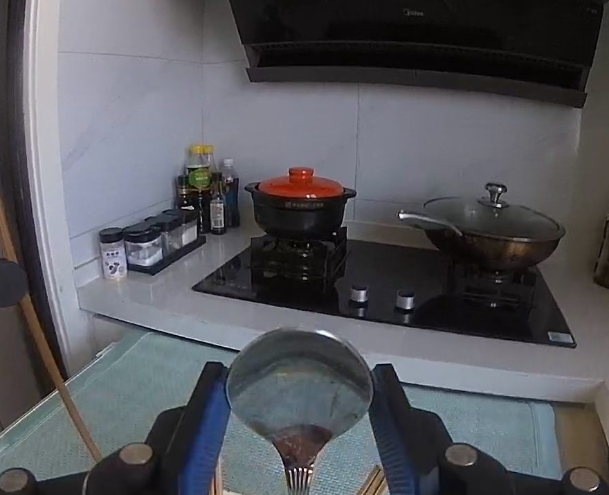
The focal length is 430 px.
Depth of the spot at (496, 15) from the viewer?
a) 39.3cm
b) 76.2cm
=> b
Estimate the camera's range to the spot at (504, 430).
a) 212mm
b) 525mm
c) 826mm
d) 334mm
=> b
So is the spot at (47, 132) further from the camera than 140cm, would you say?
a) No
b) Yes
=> a
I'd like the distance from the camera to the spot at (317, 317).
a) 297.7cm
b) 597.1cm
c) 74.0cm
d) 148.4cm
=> c
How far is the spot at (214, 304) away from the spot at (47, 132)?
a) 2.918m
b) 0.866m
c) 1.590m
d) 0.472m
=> d
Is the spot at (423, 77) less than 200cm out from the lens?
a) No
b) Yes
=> b
